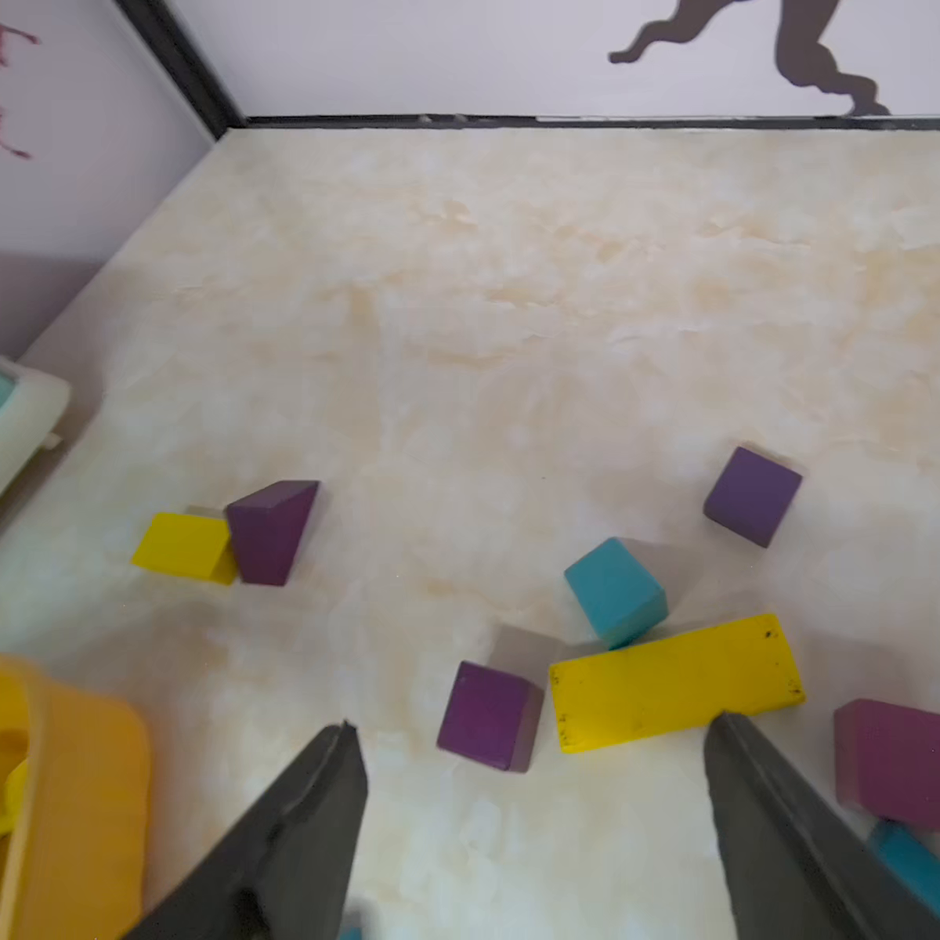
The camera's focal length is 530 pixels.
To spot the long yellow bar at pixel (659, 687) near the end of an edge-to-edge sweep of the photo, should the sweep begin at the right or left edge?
left
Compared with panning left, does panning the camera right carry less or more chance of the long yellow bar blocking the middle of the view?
more
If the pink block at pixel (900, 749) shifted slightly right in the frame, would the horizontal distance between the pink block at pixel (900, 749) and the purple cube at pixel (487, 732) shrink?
no
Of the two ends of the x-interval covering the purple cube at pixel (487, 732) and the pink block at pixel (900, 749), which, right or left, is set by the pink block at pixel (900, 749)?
right
